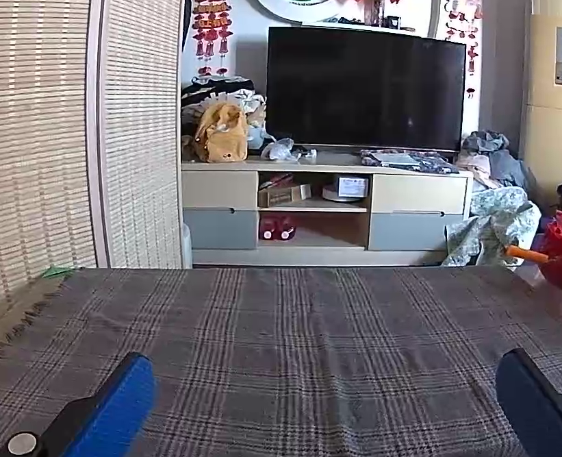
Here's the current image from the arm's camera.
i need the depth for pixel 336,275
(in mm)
840
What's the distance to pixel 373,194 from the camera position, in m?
1.830
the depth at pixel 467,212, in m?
1.855
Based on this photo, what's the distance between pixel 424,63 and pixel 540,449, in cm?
229.6
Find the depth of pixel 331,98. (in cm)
208.7
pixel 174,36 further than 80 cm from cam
Yes.
